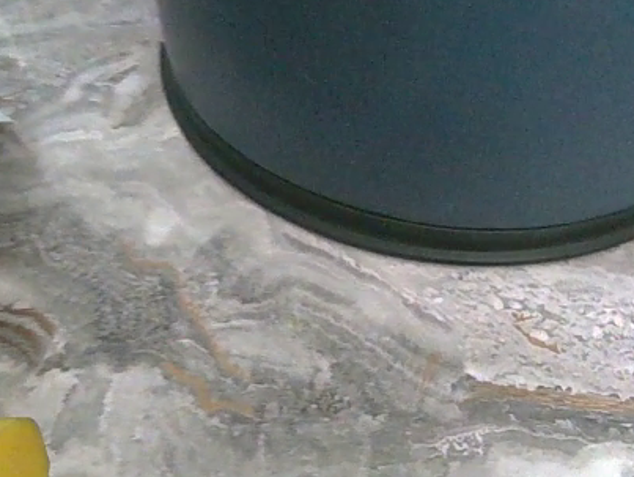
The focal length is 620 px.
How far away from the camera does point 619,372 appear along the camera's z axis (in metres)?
0.17

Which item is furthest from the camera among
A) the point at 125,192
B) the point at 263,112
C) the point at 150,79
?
the point at 150,79

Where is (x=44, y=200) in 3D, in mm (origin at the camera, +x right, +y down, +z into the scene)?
(-90, -13, 208)

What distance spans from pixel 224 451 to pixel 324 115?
0.293ft

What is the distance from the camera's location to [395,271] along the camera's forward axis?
0.19 metres

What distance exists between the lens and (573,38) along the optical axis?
0.416 ft

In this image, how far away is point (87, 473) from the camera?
15.5cm

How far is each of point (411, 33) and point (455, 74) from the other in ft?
0.05

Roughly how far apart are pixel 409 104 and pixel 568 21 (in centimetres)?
4.0

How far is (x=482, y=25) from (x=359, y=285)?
0.09m

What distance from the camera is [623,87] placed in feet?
0.46

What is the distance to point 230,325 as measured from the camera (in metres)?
0.18

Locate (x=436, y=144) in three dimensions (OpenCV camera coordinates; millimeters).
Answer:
(31, -24, 156)

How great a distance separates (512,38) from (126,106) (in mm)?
155

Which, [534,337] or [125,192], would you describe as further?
[125,192]

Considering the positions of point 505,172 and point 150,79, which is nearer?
point 505,172

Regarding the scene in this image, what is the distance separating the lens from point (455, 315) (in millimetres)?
178

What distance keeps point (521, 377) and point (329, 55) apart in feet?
0.33

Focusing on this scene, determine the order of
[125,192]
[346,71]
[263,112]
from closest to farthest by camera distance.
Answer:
1. [346,71]
2. [263,112]
3. [125,192]

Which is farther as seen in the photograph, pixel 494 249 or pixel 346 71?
pixel 494 249

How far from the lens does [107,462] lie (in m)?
0.16

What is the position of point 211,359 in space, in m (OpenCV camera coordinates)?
(-0.029, 0.033, 0.172)

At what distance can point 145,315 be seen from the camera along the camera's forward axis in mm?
181
